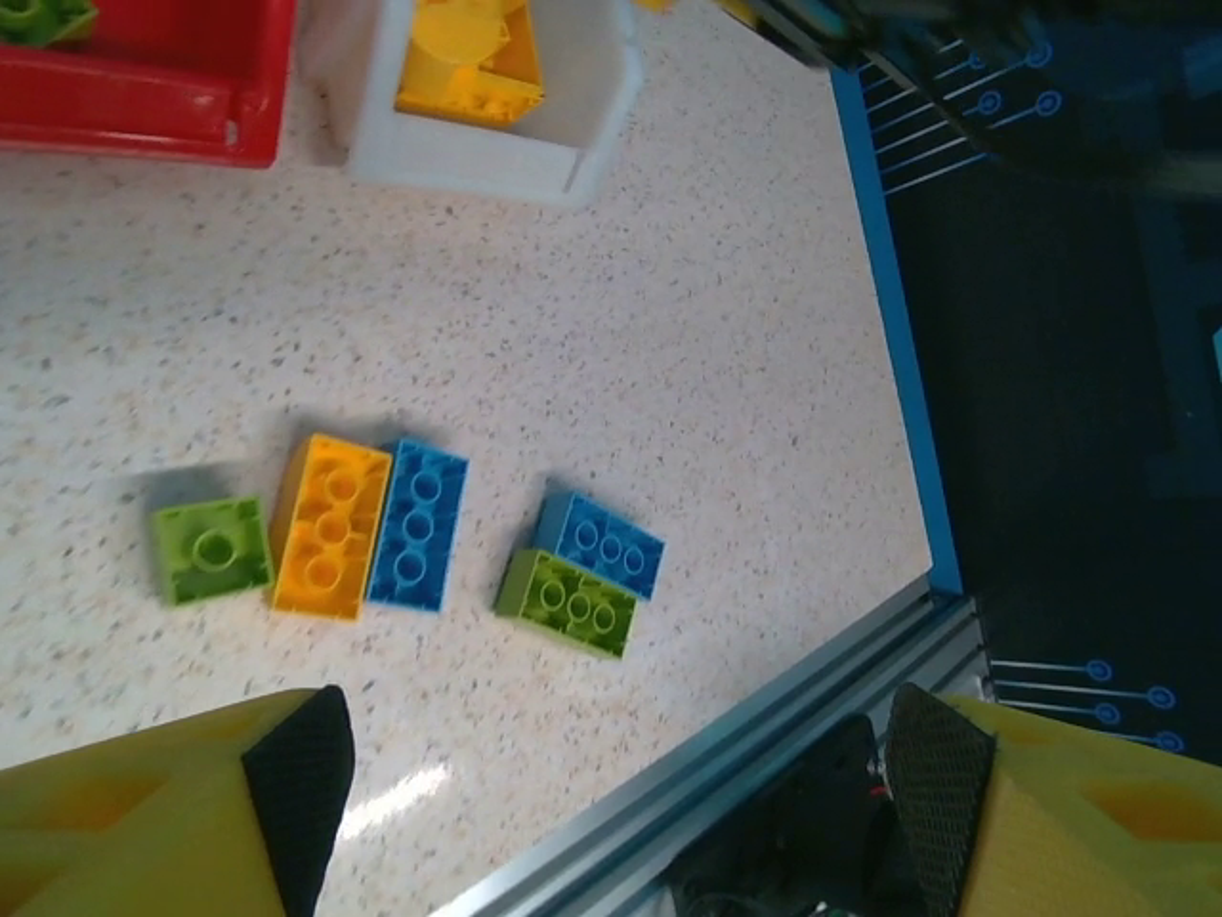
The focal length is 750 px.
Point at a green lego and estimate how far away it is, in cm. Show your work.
Position in the image: (210, 547)
Opposite edges: (201, 503), (219, 595)
Span in pixels = sqrt((219 - 201)^2 + (595 - 503)^2) = 94 px
True span ≈ 3.1 cm
Depth = focal length * true span / span in pixels = 750 * 3.1 / 94 = 24.7 cm
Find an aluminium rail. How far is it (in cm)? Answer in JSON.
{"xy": [764, 746], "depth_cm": 45.0}
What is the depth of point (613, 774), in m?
0.367
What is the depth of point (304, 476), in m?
0.262
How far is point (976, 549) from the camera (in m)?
0.651
